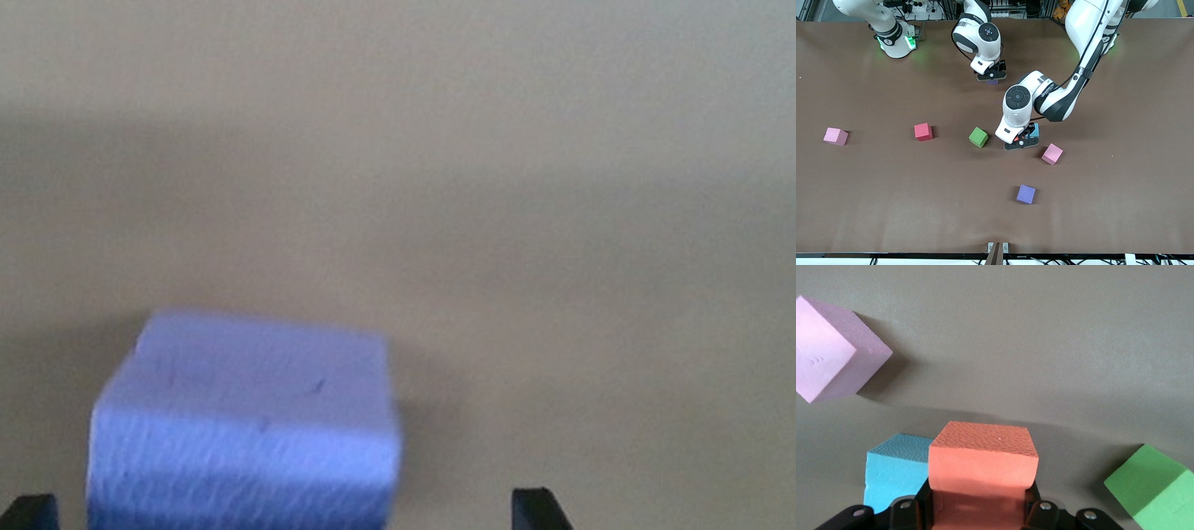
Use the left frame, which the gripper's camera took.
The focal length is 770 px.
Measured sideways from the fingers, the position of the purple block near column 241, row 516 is 0.7 centimetres left.
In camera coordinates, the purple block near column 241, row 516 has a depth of 13.8 centimetres.
